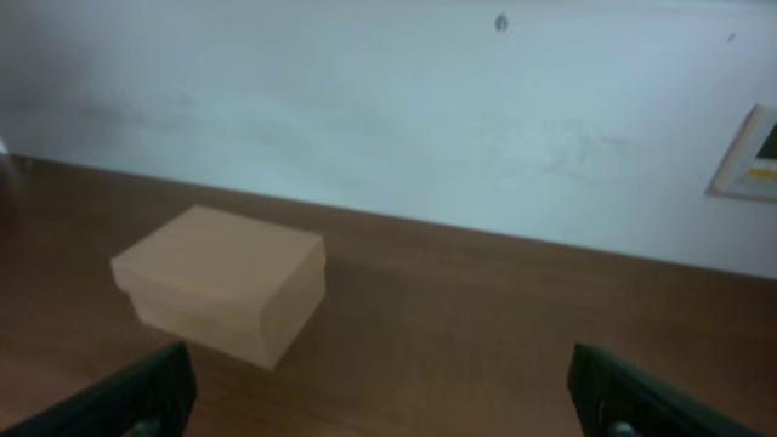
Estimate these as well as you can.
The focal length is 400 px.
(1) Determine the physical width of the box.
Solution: 22.2 cm.
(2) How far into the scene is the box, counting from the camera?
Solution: 41.7 cm.
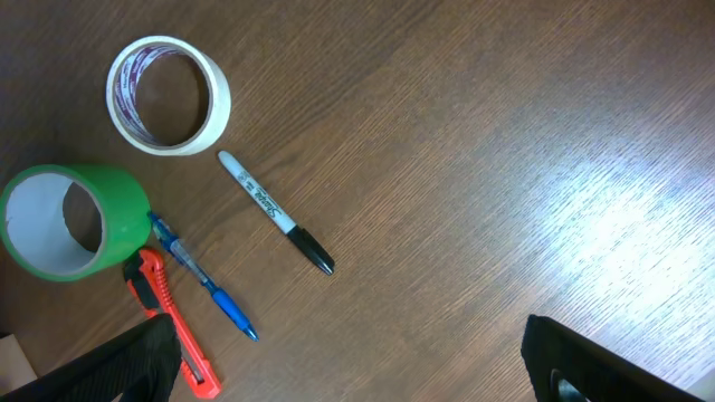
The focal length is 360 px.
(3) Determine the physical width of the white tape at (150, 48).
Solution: 9.4 cm.
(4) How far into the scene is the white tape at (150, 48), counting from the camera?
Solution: 28.3 cm.
